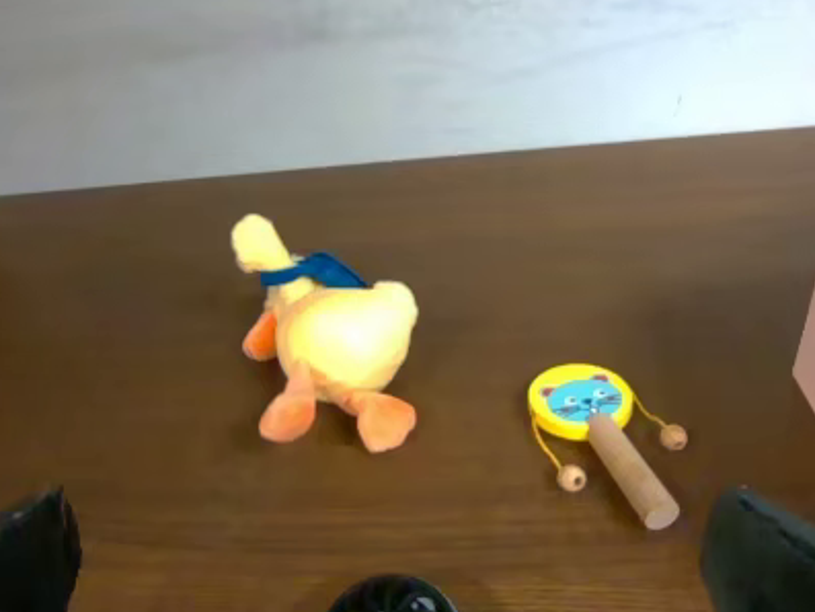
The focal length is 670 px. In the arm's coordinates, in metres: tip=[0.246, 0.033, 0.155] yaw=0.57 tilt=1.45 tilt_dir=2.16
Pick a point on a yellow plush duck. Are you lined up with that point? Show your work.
Yellow plush duck: pixel (335, 329)
Where the gripper would land, going straight down: below the image
Offset right in the image: about -0.045 m
Offset up in the image: about 0.209 m
Image right, in the arm's axes = (cos(yaw), sin(yaw)) = (cos(0.57), sin(0.57)) = (0.842, 0.540)
Image up, in the arm's axes = (-sin(yaw), cos(yaw)) = (-0.540, 0.842)
Move = offset right * image right + offset up * image up = -0.045 * (0.842, 0.540) + 0.209 * (-0.540, 0.842) = (-0.151, 0.152) m
Target = tip + move = (0.246, 0.033) + (-0.151, 0.152) = (0.095, 0.185) m
Length of the move = sqrt((-0.151)^2 + 0.152^2) = 0.214 m
Lined up (within 0.02 m)? 0.214 >= 0.02, so no
